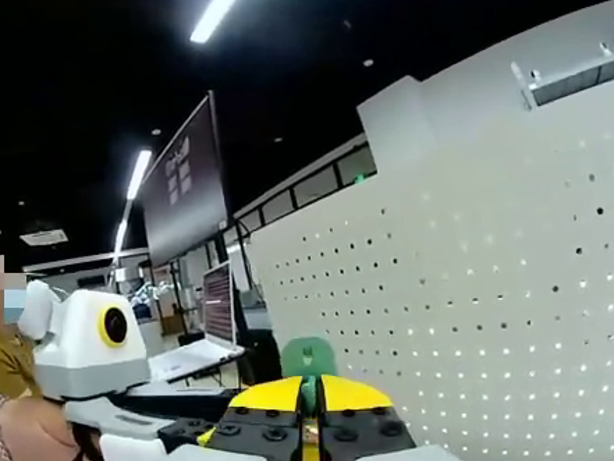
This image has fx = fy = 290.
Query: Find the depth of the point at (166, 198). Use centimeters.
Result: The camera is 85.6cm from the point at (166, 198).
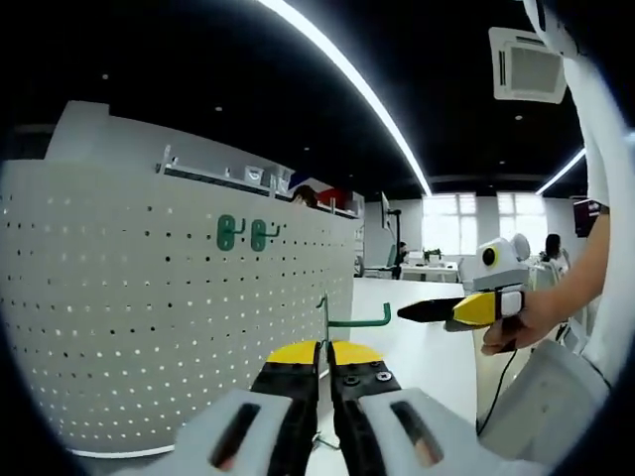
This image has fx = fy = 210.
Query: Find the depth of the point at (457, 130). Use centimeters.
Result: The camera is 241.1cm from the point at (457, 130).
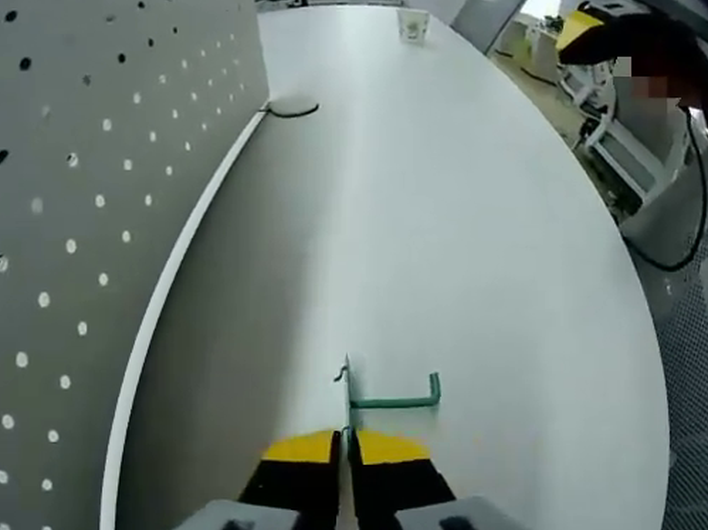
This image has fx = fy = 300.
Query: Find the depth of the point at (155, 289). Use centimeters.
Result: The camera is 14.6cm from the point at (155, 289).
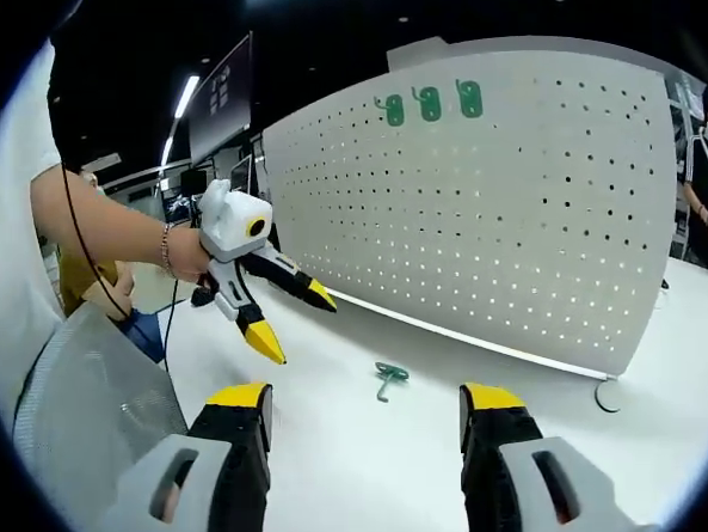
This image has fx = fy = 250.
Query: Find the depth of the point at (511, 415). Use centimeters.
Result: The camera is 6.8cm from the point at (511, 415).
